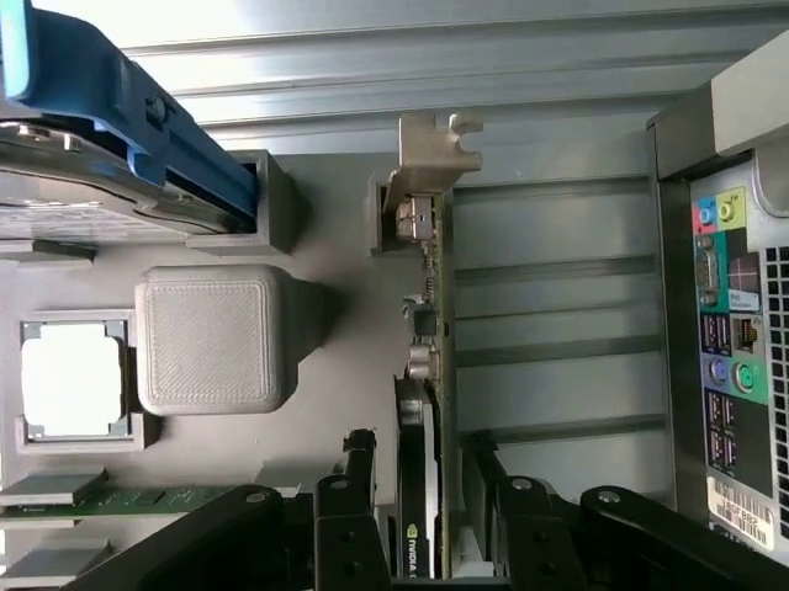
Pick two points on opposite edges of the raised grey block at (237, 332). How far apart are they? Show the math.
Actual span ≈ 2.9 cm
Edge pixels: (235, 264), (240, 413)
Apparent span = √((240 − 235)² + (413 − 264)²) = 149 px
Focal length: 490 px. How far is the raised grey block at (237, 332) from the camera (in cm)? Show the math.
Depth = focal length × actual span / apparent span = 490 × 2.9 / 149 = 9.5 cm
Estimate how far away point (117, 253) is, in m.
0.229
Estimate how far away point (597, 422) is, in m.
0.240
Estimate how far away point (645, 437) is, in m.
0.240
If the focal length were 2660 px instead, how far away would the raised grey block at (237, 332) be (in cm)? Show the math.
Depth = focal length × actual span / apparent span = 2660 × 2.9 / 149 = 51.8 cm
